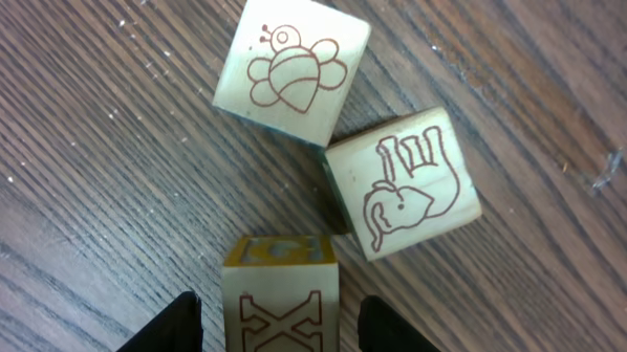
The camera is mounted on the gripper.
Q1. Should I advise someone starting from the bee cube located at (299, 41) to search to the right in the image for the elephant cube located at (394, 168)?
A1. yes

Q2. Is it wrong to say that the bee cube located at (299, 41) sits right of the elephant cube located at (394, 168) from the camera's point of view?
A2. yes

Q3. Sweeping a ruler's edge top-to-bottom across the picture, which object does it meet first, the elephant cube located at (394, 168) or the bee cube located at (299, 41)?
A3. the bee cube

